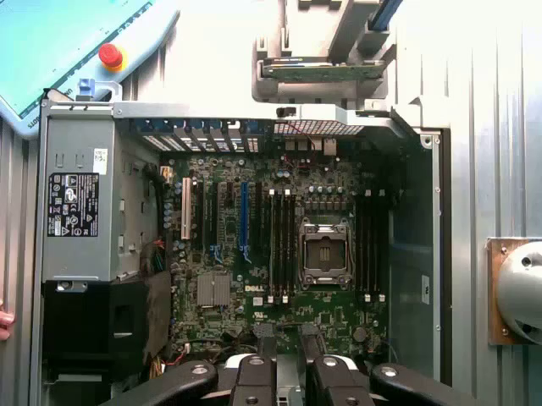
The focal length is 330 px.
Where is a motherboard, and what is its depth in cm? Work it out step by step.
Location: (277, 240)
Endpoints: (167, 257), (386, 253)
Apparent size = √((386 - 167)² + (257 - 253)²) = 219 px
Real size ≈ 15.1 cm
Distance = focal length · real size / apparent size = 330 · 15.1 / 219 = 22.8 cm
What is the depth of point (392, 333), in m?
0.22
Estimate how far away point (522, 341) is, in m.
0.23
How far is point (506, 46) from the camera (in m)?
0.24
